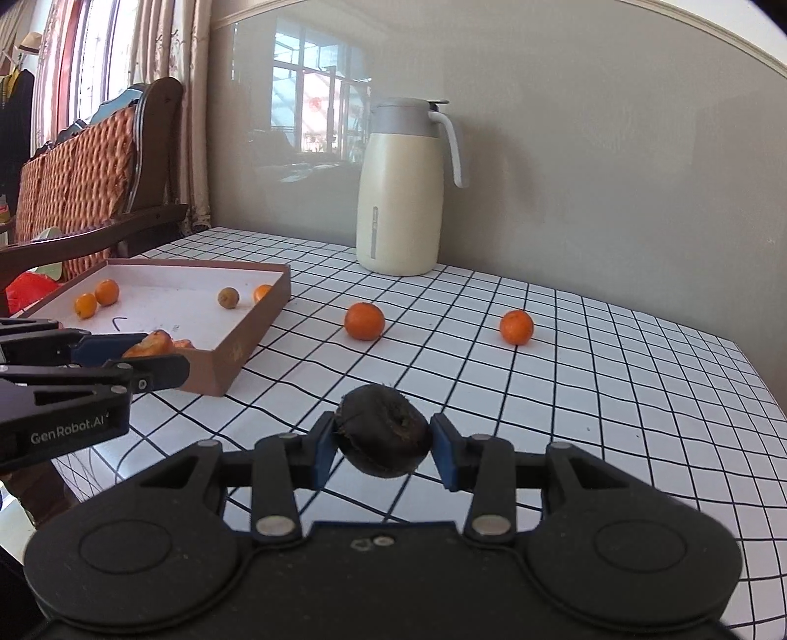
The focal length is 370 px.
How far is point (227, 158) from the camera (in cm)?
75.9
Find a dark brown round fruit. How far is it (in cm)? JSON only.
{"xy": [383, 434], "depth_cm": 12.5}
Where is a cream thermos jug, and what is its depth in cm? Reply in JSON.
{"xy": [400, 196], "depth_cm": 50.0}
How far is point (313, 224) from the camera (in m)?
0.740
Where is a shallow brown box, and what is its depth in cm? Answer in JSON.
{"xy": [170, 296], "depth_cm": 44.9}
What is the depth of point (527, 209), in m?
0.556
